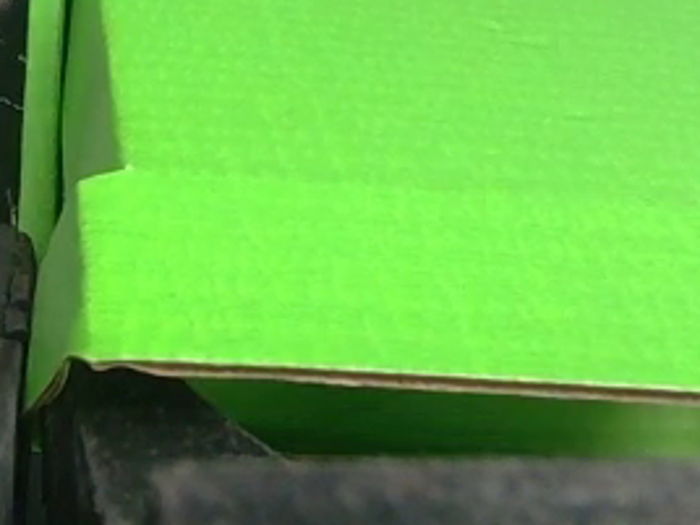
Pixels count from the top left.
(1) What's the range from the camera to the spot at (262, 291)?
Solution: 95 mm.
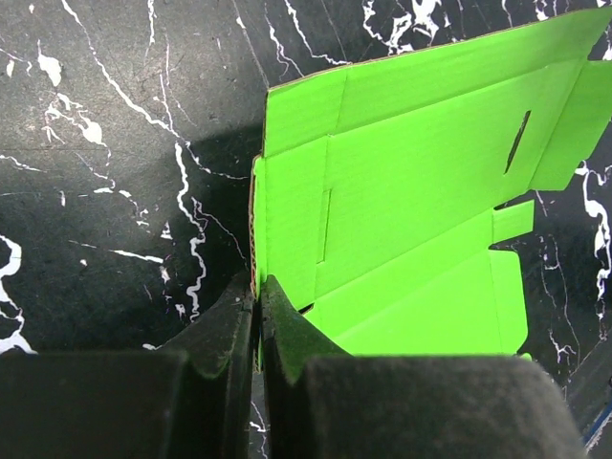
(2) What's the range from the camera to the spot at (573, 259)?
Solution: 305 mm.
